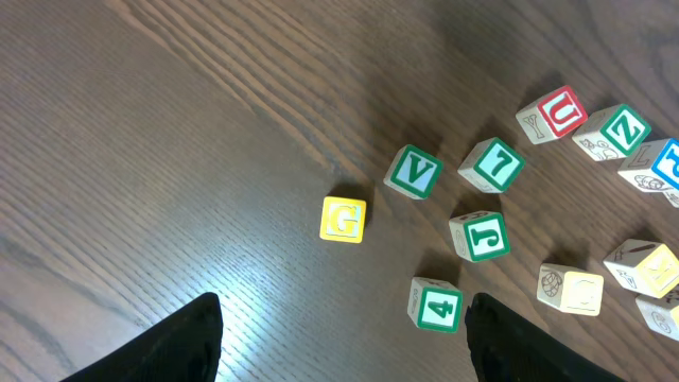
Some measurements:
Input: How far back from the lens is the surface at x=520, y=207? Use mm. Leave out the unit.
Output: 280
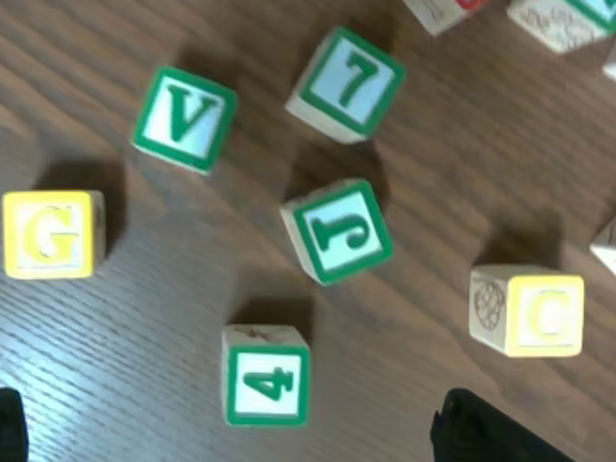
Input: How far back from the lens is the surface at x=394, y=190? Use mm. Leave out the unit.
Output: 248
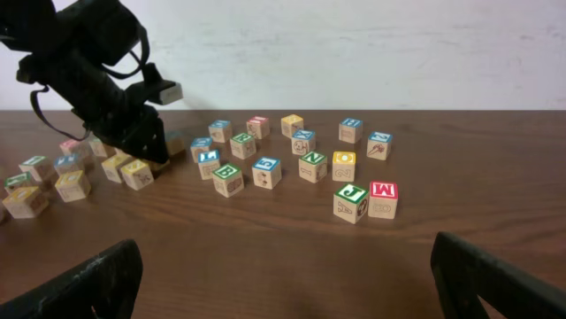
Input: How far back from the lens is the surface at x=41, y=160? Use mm. Leave out the unit.
Output: 454
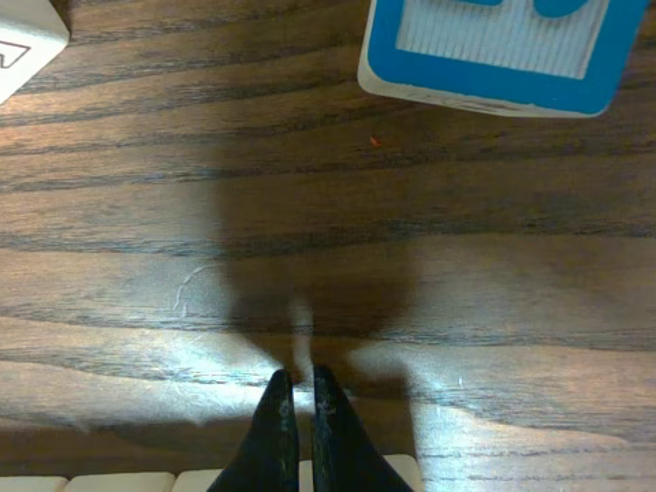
Input: How far back from the lens is the surface at x=172, y=421? Use mm. Leave out the unit.
Output: 107
